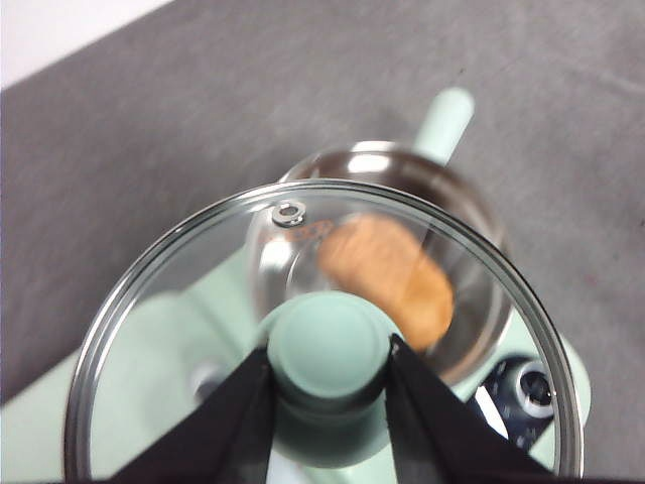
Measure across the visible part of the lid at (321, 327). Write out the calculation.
Real size ≈ 15.1 cm
Endpoints: (89, 330), (551, 326)
Size in the image = √((551 - 89)² + (330 - 326)²) = 462 px
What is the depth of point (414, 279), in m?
0.258
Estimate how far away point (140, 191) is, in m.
0.428
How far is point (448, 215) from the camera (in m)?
0.171
